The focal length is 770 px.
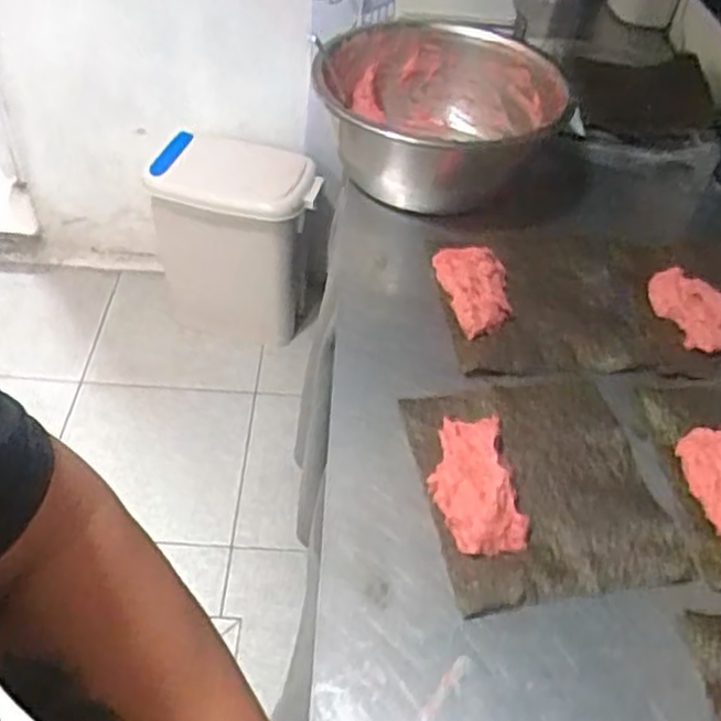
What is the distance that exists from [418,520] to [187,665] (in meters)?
0.275

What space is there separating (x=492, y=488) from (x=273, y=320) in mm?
1199

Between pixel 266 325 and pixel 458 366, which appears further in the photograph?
pixel 266 325

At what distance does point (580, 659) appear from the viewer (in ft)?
1.725

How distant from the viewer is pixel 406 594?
555 mm

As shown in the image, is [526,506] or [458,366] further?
[458,366]

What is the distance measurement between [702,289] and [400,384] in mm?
332

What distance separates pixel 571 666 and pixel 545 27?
131.0 centimetres

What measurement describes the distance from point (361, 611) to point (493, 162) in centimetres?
52.1

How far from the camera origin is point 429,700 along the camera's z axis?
501 mm

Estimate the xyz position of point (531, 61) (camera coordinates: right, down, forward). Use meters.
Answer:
(0.204, -0.357, 0.915)

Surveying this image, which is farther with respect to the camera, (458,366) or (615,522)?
(458,366)

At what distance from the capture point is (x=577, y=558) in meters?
0.578

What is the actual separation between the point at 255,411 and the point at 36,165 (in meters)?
0.734

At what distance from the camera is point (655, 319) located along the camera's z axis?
764 mm

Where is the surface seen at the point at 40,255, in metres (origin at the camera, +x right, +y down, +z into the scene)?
(-0.792, -0.260, 1.899)

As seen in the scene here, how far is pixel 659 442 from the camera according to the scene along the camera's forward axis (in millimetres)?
670

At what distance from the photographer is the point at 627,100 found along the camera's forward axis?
1.150 metres

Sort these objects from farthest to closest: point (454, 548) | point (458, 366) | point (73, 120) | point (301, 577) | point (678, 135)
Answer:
point (73, 120) > point (301, 577) > point (678, 135) > point (458, 366) > point (454, 548)

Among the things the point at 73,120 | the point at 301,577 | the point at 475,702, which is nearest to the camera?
the point at 475,702

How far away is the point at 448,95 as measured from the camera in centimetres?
99.7

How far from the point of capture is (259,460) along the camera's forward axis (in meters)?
1.608

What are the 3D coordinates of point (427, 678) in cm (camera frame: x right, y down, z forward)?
(4.4, 21.2, 51.1)
